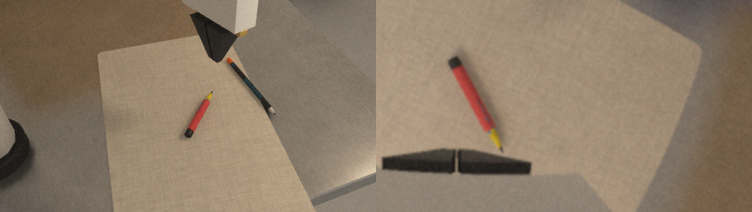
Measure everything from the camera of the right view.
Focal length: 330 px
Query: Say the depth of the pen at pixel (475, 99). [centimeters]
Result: 24.9
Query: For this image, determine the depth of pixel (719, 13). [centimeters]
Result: 30.4
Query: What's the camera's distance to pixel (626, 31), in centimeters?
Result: 28.1
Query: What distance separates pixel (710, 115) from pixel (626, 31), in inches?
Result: 4.8
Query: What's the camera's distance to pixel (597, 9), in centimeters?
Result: 27.3
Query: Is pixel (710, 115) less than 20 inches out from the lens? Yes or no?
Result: Yes
